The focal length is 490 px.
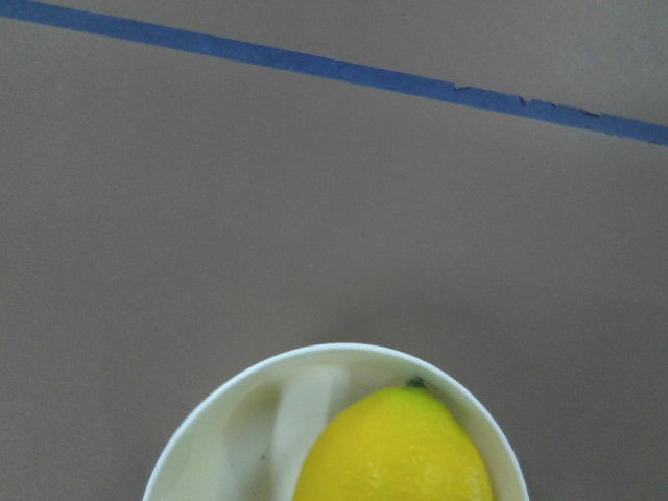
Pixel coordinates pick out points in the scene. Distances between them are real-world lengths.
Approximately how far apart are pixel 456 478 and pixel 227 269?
0.371ft

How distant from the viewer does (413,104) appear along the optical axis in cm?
21.5

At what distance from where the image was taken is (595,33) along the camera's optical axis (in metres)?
0.228

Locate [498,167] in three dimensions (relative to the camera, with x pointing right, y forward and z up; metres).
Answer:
(0.072, 0.214, 0.038)

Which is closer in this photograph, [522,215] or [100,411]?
[100,411]

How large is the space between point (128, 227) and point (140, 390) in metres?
0.065

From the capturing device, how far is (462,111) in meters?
0.217

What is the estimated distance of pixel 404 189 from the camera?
0.209m

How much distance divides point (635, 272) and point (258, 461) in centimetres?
17.7

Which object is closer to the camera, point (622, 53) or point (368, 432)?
point (368, 432)

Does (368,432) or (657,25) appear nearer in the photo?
(368,432)

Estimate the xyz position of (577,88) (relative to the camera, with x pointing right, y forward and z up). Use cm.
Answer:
(11.2, 22.3, 7.6)

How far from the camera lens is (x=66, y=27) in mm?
206

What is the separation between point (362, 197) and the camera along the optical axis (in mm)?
207

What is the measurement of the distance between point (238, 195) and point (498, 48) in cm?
13.6

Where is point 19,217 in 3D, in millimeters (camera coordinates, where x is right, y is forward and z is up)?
(-126, 193, 14)

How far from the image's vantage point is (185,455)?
156mm

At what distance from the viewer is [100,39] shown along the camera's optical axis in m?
0.206

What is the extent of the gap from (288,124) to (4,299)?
13.2 centimetres

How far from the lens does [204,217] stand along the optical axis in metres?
0.199

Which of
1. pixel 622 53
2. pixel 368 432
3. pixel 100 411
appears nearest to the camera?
pixel 368 432

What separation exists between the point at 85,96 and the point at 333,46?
108mm

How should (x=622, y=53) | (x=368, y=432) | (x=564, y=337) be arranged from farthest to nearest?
(x=622, y=53) → (x=564, y=337) → (x=368, y=432)
